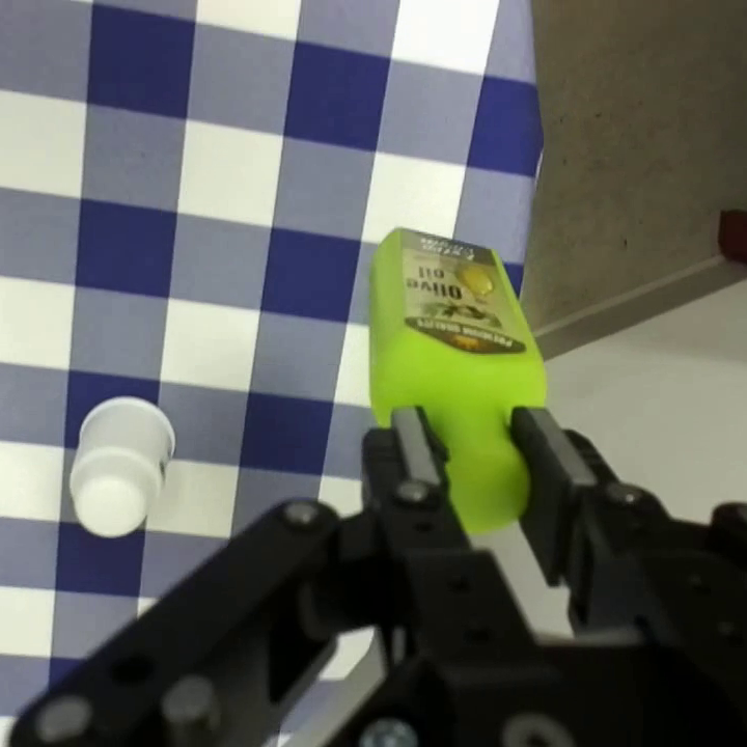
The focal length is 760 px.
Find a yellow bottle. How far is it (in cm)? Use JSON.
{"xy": [454, 356], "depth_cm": 17.2}
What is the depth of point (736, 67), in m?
1.088
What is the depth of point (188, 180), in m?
0.344
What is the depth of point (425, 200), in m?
0.356
